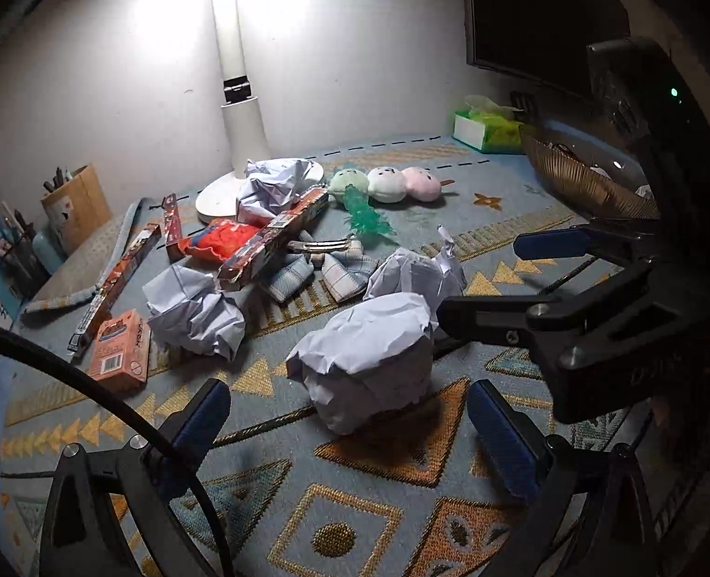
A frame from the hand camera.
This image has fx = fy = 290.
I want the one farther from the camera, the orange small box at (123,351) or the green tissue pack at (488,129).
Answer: The green tissue pack
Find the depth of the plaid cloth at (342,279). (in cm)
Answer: 18.8 cm
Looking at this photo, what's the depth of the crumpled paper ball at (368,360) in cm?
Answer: 9.2 cm
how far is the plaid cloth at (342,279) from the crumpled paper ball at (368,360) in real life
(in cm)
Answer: 10.2 cm
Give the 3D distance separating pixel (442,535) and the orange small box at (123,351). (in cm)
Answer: 20.6 cm
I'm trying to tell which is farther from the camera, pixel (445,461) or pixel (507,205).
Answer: Pixel (507,205)
